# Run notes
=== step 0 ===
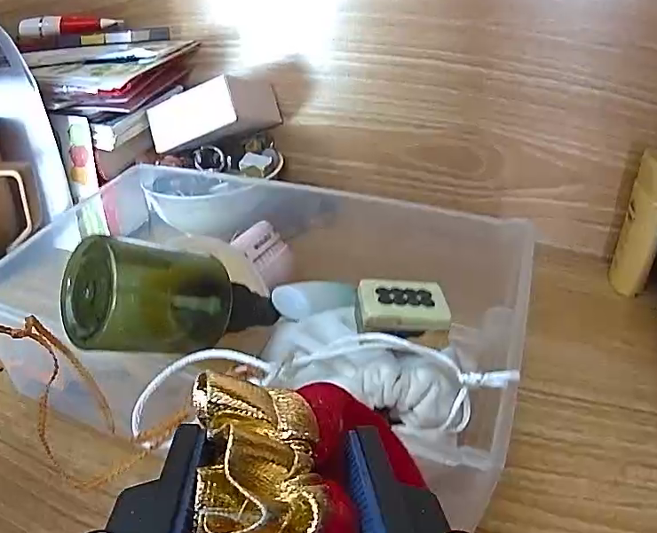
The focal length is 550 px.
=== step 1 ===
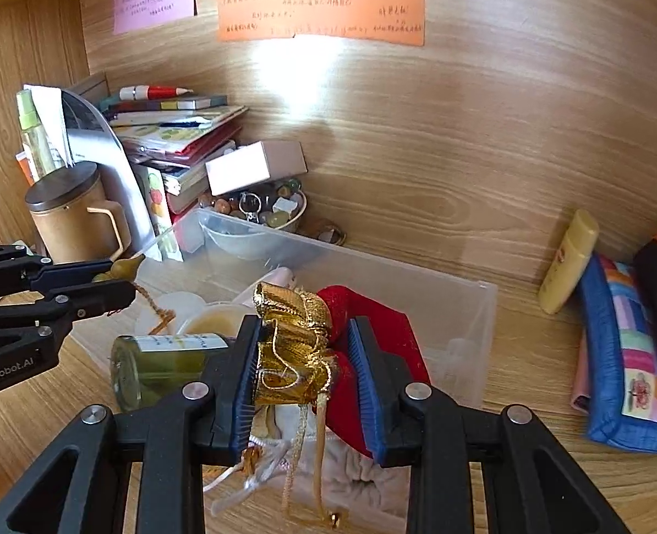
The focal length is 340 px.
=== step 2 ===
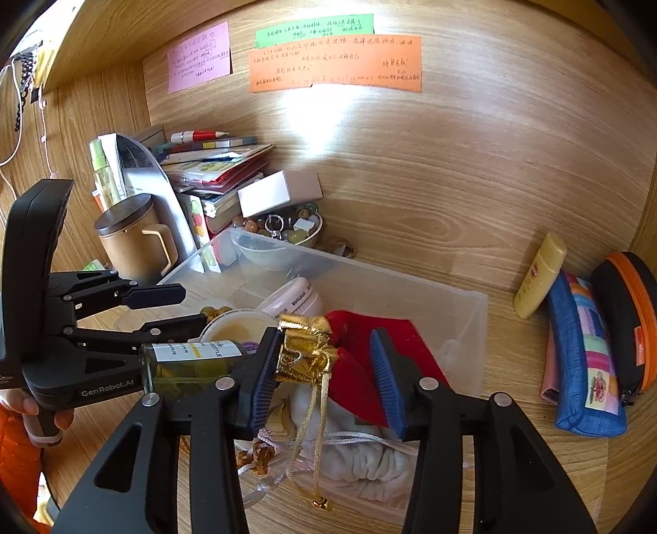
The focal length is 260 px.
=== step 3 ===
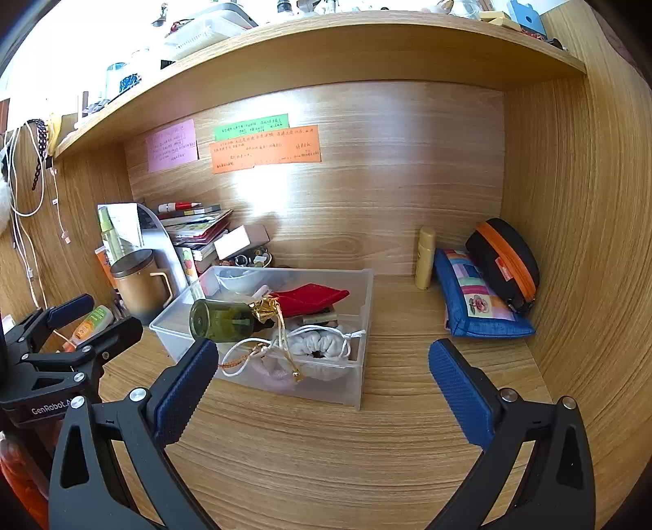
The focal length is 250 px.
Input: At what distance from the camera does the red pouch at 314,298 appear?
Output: The red pouch at 314,298 is at a depth of 24.0 centimeters.
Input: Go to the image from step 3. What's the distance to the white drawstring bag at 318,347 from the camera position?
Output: The depth of the white drawstring bag at 318,347 is 21.7 centimeters.
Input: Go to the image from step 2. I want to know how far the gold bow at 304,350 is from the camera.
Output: The gold bow at 304,350 sits 10.6 centimeters from the camera.
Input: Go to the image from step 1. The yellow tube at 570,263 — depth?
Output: The camera is separated from the yellow tube at 570,263 by 24.8 centimeters.
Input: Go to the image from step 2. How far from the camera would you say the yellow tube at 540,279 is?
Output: The yellow tube at 540,279 sits 20.3 centimeters from the camera.
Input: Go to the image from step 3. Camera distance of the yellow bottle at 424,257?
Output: The camera depth at the yellow bottle at 424,257 is 37.8 centimeters.
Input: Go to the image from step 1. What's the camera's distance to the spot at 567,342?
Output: The spot at 567,342 has a depth from the camera of 26.1 centimeters.
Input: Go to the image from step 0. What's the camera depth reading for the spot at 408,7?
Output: The camera is separated from the spot at 408,7 by 35.2 centimeters.
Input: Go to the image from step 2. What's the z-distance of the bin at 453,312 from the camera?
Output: The camera sees the bin at 453,312 at a depth of 18.7 centimeters.
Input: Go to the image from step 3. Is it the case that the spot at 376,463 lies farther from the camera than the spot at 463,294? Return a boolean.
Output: false
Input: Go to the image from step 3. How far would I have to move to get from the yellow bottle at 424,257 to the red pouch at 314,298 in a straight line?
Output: The actual distance between the yellow bottle at 424,257 and the red pouch at 314,298 is close to 22.4 centimeters.
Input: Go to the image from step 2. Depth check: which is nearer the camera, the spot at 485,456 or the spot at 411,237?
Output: Looking at the spot at 485,456 and the spot at 411,237, what sits nearer the lens is the spot at 485,456.
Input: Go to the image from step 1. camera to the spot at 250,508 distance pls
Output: The spot at 250,508 lies at roughly 16.9 centimeters from the camera.
